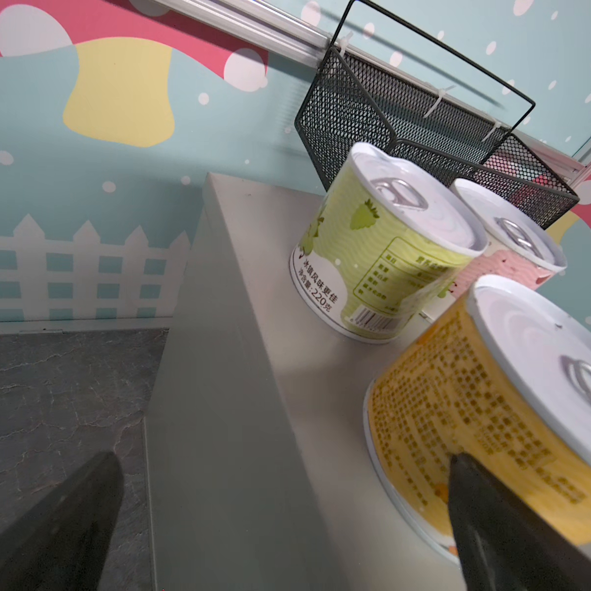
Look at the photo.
How much approach distance remains between the fingertips and the green can @ (x=391, y=239)? Round it. Reply in plain English. Answer: About 0.06 meters.
Fingertip proximity: the pink-and-white labelled round can @ (x=522, y=255) or the yellow can @ (x=506, y=386)? Reply in plain English. Answer: The yellow can — that one's closer.
Vertical offset of the green can @ (x=391, y=239) w.r.t. gripper axis, gripper frame. Round it. Reply in plain English. Answer: Jog 0.04 meters up.
Can you see if the green can @ (x=391, y=239) is left of the fingertips? Return a boolean. Answer: false
